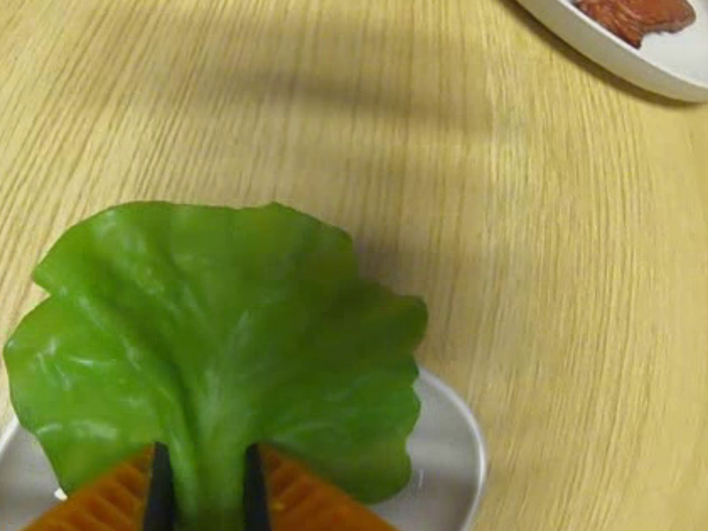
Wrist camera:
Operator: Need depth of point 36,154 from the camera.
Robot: approx. 16.5 cm
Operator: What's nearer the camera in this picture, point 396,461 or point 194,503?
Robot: point 194,503
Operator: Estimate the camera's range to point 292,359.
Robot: approx. 14.5 cm
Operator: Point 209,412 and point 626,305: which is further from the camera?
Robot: point 626,305
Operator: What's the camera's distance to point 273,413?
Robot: approx. 14.0 cm
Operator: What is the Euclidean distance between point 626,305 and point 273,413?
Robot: approx. 14.6 cm
